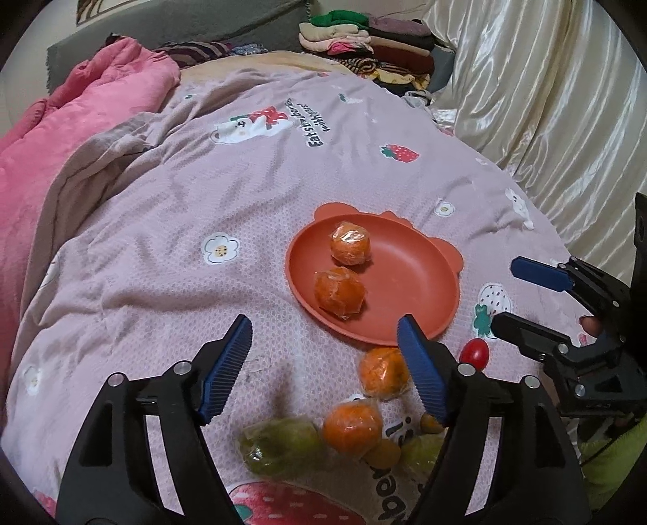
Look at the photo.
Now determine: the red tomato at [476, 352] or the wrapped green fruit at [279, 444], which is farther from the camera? The red tomato.
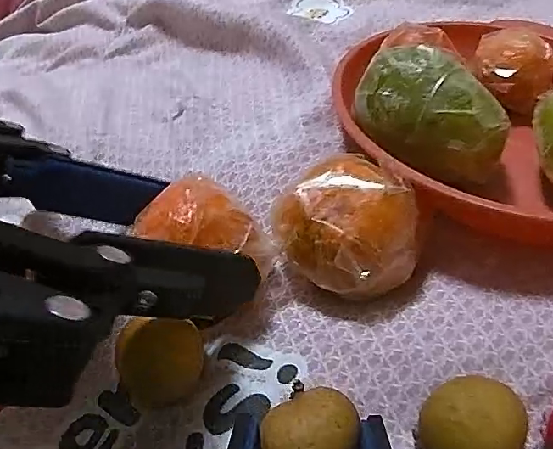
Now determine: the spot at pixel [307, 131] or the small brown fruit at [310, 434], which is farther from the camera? The spot at pixel [307, 131].
